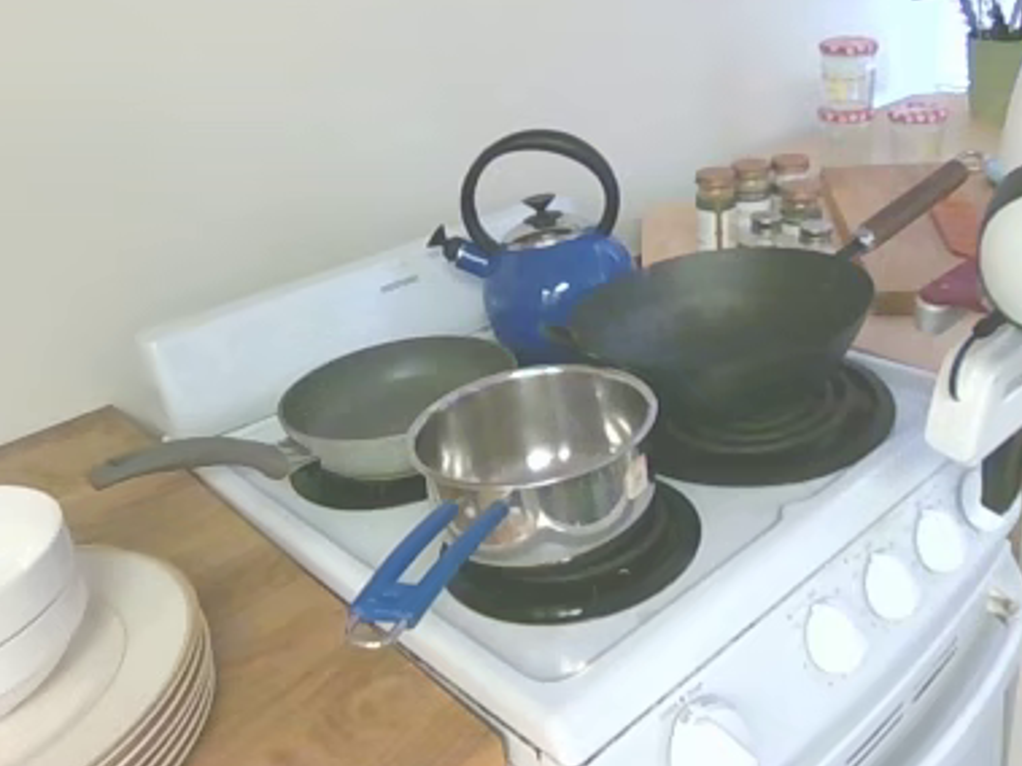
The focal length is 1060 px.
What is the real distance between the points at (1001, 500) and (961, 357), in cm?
18.8
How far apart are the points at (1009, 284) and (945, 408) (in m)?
0.15
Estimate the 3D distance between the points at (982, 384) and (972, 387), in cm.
0.7
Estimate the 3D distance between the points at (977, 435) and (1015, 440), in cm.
8.9
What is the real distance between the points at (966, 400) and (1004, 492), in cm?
15.1
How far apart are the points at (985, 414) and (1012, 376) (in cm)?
3.5
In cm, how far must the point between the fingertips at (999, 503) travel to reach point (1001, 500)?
1.5
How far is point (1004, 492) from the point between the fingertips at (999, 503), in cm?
2.4
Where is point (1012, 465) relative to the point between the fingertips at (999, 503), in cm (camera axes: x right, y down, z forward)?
-0.5, -3.5, -4.1
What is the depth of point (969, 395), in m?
0.64
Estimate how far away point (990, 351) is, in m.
0.64
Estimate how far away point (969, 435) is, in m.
0.65
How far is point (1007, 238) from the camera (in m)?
0.53
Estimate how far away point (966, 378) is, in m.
0.64
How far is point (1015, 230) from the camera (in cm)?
52.1
